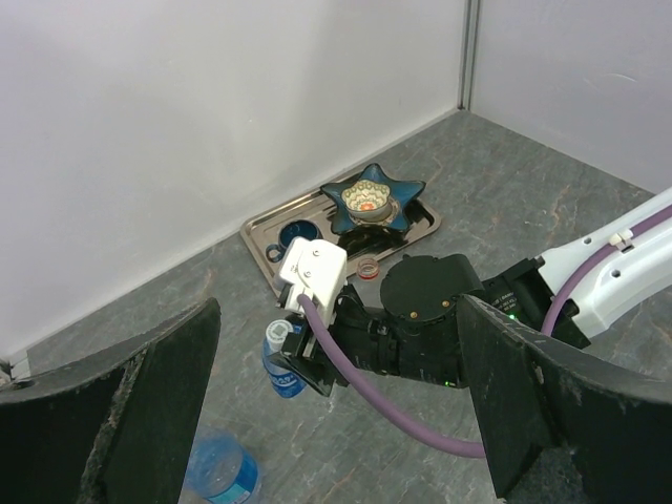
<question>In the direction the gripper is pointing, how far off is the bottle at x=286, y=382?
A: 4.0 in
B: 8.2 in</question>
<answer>A</answer>
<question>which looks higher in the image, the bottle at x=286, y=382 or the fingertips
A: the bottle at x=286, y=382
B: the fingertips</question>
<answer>B</answer>
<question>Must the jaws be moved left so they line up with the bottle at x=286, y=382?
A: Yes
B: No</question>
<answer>A</answer>
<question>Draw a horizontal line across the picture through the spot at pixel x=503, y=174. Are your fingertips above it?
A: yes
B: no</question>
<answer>B</answer>
